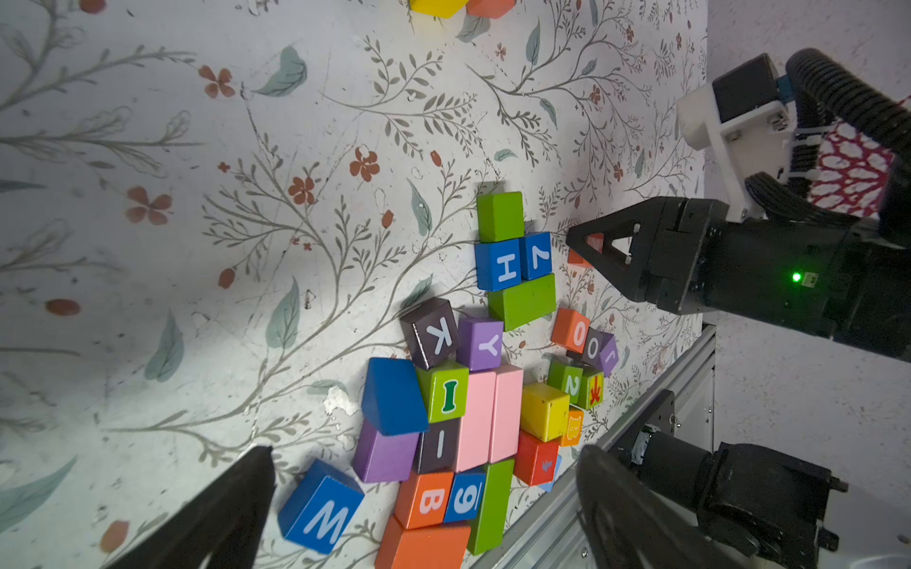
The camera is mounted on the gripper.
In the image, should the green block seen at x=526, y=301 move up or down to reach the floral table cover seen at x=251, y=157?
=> up
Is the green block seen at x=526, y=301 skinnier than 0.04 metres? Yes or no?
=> yes
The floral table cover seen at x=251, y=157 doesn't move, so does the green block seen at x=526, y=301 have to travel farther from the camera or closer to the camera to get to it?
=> closer
